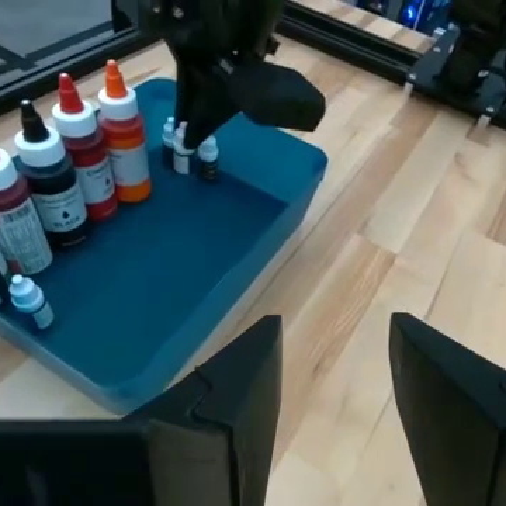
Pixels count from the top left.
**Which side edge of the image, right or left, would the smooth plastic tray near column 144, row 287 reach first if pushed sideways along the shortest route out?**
left

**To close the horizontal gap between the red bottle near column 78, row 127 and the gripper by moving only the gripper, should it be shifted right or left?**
left

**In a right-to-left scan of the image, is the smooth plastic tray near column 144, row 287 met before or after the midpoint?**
after

